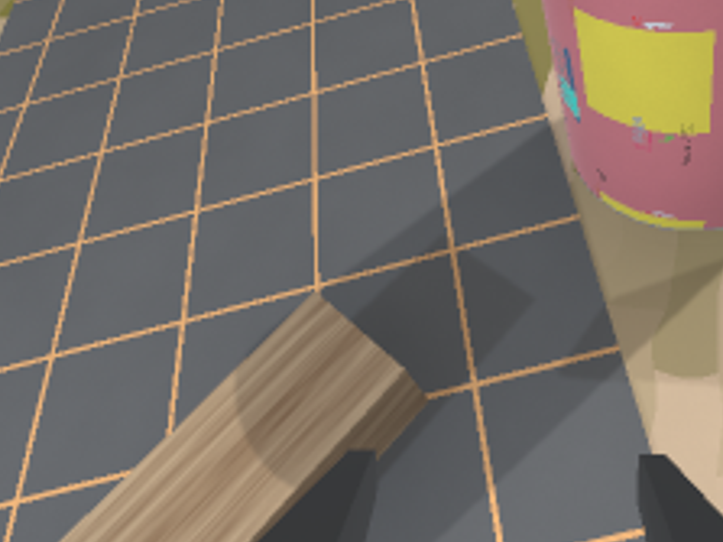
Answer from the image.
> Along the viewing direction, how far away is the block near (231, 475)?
Close to 158 mm.
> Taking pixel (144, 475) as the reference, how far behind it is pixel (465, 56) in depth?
by 59 mm
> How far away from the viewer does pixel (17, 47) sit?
318 mm.
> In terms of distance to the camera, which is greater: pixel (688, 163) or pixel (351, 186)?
Pixel (351, 186) is farther.
